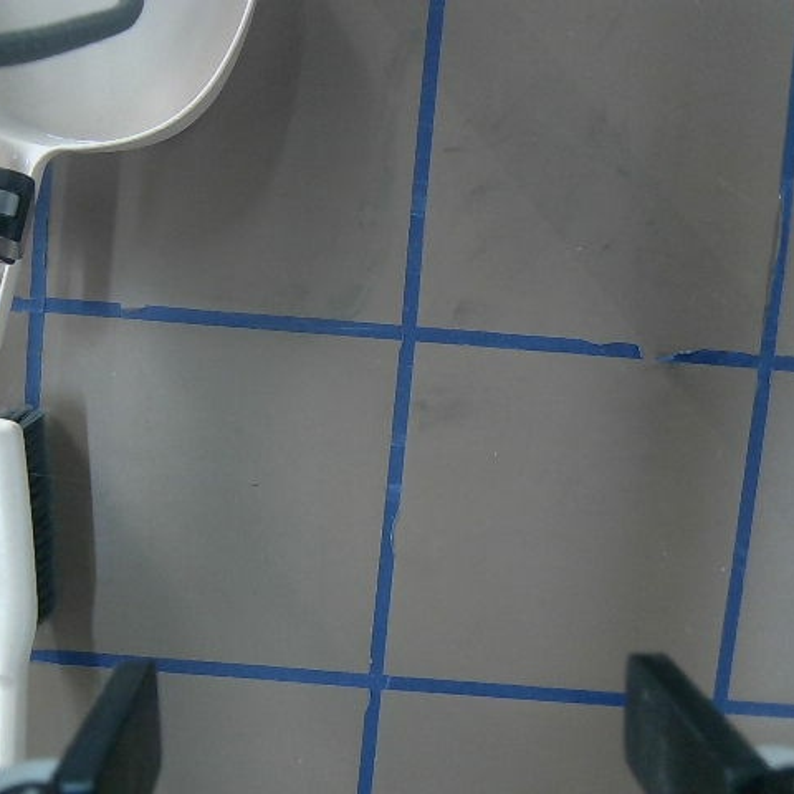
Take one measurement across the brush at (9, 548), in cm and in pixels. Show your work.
Actual span ≈ 20.8 cm
Endpoints: (0, 419), (24, 749)
Span in the image = √((24 − 0)² + (749 − 419)²) = 331 px
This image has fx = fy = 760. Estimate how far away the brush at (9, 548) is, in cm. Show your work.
Distance = focal length × actual span / span in the image = 760 × 20.8 / 331 = 47.8 cm
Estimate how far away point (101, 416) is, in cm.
50.8
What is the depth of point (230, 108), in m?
0.489
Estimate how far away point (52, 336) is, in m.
0.503
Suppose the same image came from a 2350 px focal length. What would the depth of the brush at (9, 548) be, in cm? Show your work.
Distance = focal length × actual span / span in the image = 2350 × 20.8 / 331 = 147.7 cm
